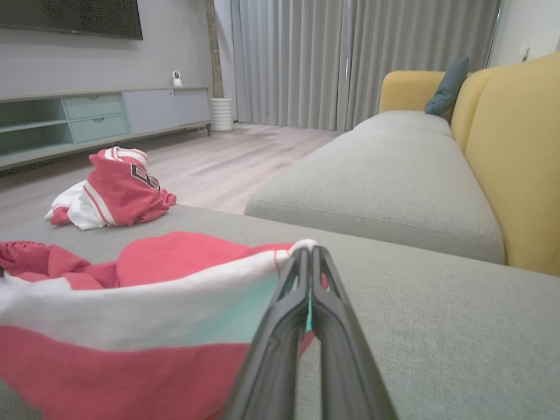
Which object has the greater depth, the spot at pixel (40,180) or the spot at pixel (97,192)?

The spot at pixel (40,180)

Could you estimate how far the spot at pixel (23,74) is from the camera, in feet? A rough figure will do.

7 ft

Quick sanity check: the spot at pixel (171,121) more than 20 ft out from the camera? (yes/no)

No

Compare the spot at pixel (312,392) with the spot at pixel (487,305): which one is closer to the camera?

The spot at pixel (312,392)

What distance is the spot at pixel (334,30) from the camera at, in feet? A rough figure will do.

11 ft

